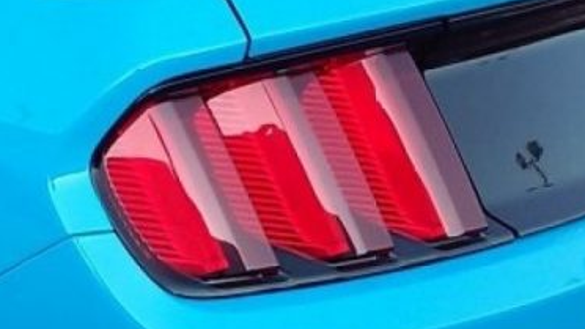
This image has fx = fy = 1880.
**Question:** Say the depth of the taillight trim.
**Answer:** around 1.88 m

